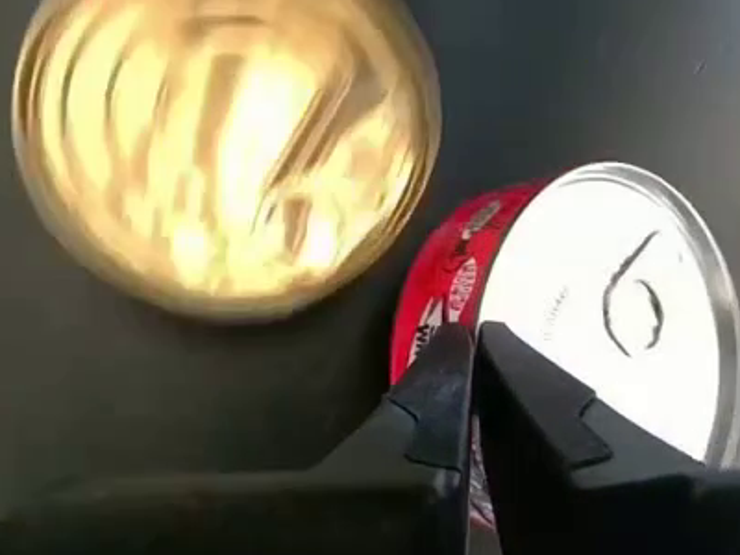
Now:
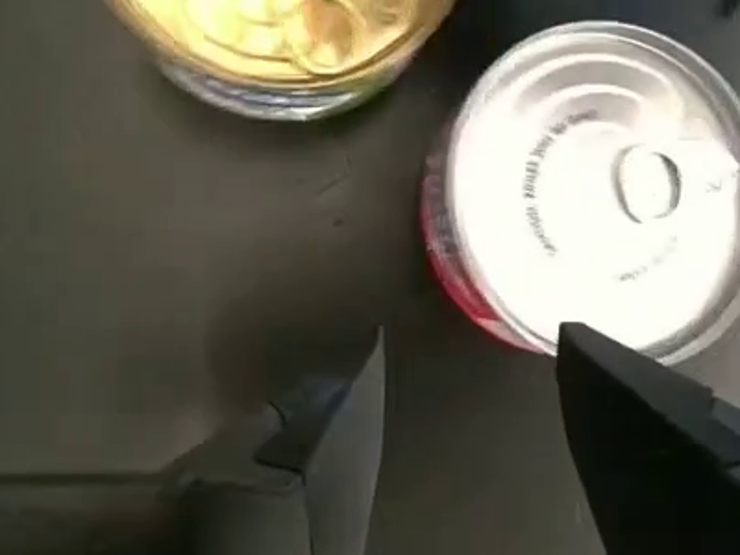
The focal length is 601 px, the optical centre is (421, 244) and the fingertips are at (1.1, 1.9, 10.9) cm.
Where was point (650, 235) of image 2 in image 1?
[645, 364]
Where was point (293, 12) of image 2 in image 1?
[274, 216]
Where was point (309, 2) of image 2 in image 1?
[289, 201]
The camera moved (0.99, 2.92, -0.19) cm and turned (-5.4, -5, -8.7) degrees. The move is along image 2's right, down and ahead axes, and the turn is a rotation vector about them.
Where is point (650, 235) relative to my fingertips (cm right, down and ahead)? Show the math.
Match in image 1: (645, 364)
Lens distortion: small
With the camera's turn undone = (645, 364) rotated by (5.4, 5, 8.7) degrees = (685, 346)
Shift in y = 346 − 235 = 111 px
Pixels from centre = 346 − 244 = 102 px
Depth = (focal length × move down − pixels from centre × move ahead) / shift = (601 × 2.92 − 102 × (-0.19)) / 111 = (1754.92 − (-19.38)) / 111 = 1774.3 / 111 = 16.0 cm
Right of the camera = (x − centre x) × depth / focal length = (650 − 421) × 16.0 / 601 = 6.1 cm
Down from the camera = (y − centre y) × depth / focal length = (235 − 244) × 16.0 / 601 = -0.2 cm
From the fingertips = (right, down, depth) − fingertips = (6.1, -0.2, 16.0) − (1.1, 1.9, 10.9) = (5.0, -2.1, 5.1) cm
Between the fingers? no
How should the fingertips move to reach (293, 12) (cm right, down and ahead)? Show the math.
Match in image 1: (274, 216)
Lens distortion: small
With the camera's turn undone = (274, 216) rotated by (5.4, 5, 8.7) degrees = (337, 142)
Shift in y = 142 − 12 = 130 px
Pixels from centre = 142 − 244 = -102 px
Depth = (focal length × move down − pixels from centre × move ahead) / shift = (601 × 2.92 − (-102) × (-0.19)) / 130 = (1754.92 − 19.38) / 130 = 1735.54 / 130 = 13.4 cm
Right of the camera = (x − centre x) × depth / focal length = (293 − 421) × 13.4 / 601 = -2.9 cm
Down from the camera = (y − centre y) × depth / focal length = (12 − 244) × 13.4 / 601 = -5.2 cm
From the fingertips = (right, down, depth) − fingertips = (-2.9, -5.2, 13.4) − (1.1, 1.9, 10.9) = (-4.0, -7.1, 2.5) cm
Between the fingers? no
